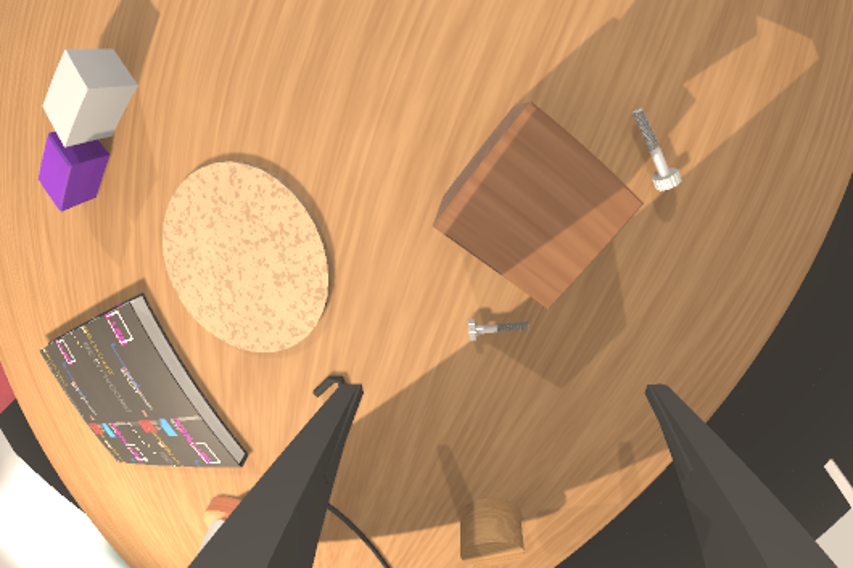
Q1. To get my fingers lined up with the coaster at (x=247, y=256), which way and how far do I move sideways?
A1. Left by 0.117 metres.

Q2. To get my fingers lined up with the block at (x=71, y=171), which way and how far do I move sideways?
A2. Left by 0.210 metres.

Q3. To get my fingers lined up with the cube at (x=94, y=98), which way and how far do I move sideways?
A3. Left by 0.183 metres.

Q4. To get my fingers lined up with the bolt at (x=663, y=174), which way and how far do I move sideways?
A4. Right by 0.064 metres.

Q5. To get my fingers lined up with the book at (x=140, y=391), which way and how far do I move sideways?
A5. Left by 0.238 metres.

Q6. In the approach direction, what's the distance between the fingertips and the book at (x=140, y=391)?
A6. Roughly 0.038 metres.

